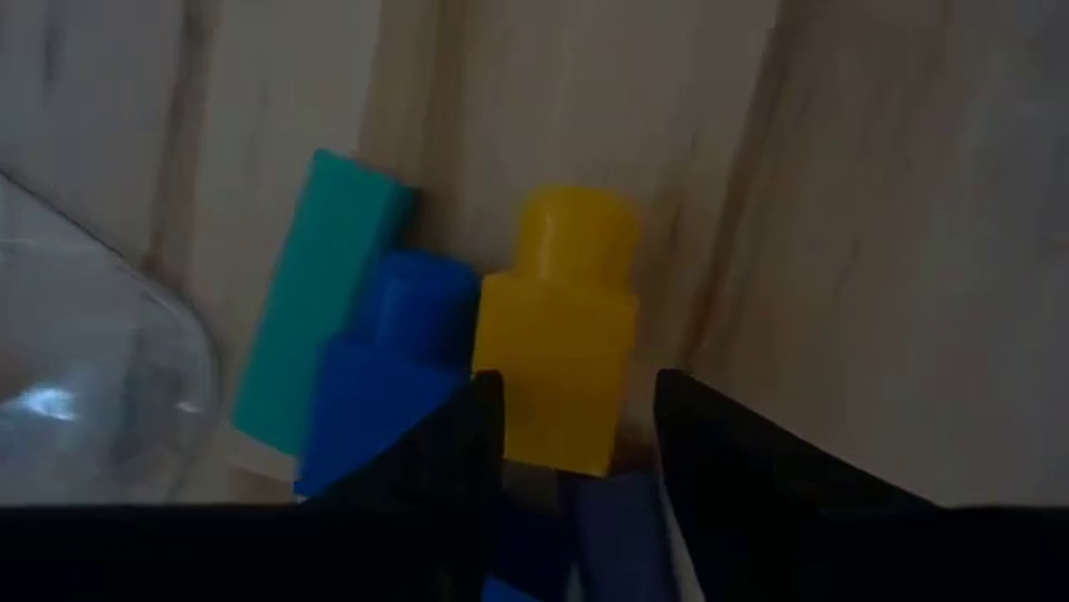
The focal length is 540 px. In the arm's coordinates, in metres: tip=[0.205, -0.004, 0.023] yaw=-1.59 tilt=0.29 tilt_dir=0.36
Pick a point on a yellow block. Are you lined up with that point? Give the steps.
Yellow block: pixel (560, 336)
Where the gripper would land: (588, 399)
Error right in the image ≈ -0.005 m
Error up in the image ≈ 0.013 m
Image right, in the arm's axes = (cos(yaw), sin(yaw)) = (cos(-1.59), sin(-1.59)) = (-0.019, -1.000)
Image up, in the arm's axes = (-sin(yaw), cos(yaw)) = (1.000, -0.019)
Move = error right × image right + error up × image up = -0.005 × (-0.019, -1.000) + 0.013 × (1.000, -0.019) = (0.013, 0.005) m
New position = tip + move = (0.205, -0.004) + (0.013, 0.005) = (0.218, 0.001) m
Length of the move = √(0.013² + 0.005²) = 0.014 m
Lined up (within 0.02 m)? 0.014 < 0.02, so yes
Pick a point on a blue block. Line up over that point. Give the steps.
Blue block: pixel (388, 377)
Where the gripper would land: (588, 399)
Error right in the image ≈ -0.043 m
Error up in the image ≈ 0.003 m
Image right, in the arm's axes = (cos(yaw), sin(yaw)) = (cos(-1.59), sin(-1.59)) = (-0.019, -1.000)
Image up, in the arm's axes = (-sin(yaw), cos(yaw)) = (1.000, -0.019)
Move = error right × image right + error up × image up = -0.043 × (-0.019, -1.000) + 0.003 × (1.000, -0.019) = (0.004, 0.043) m
New position = tip + move = (0.205, -0.004) + (0.004, 0.043) = (0.209, 0.039) m
Length of the move = √(0.004² + 0.043²) = 0.043 m
Lined up already (within 0.02 m)? 0.043 ≥ 0.02, so no
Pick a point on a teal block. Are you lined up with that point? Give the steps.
Teal block: pixel (319, 301)
Where the gripper would land: (588, 399)
Error right in the image ≈ -0.065 m
Error up in the image ≈ 0.018 m
Image right, in the arm's axes = (cos(yaw), sin(yaw)) = (cos(-1.59), sin(-1.59)) = (-0.019, -1.000)
Image up, in the arm's axes = (-sin(yaw), cos(yaw)) = (1.000, -0.019)
Move = error right × image right + error up × image up = -0.065 × (-0.019, -1.000) + 0.018 × (1.000, -0.019) = (0.019, 0.065) m
New position = tip + move = (0.205, -0.004) + (0.019, 0.065) = (0.224, 0.061) m
Length of the move = √(0.019² + 0.065²) = 0.068 m
Lined up (within 0.02 m)? 0.068 ≥ 0.02, so no
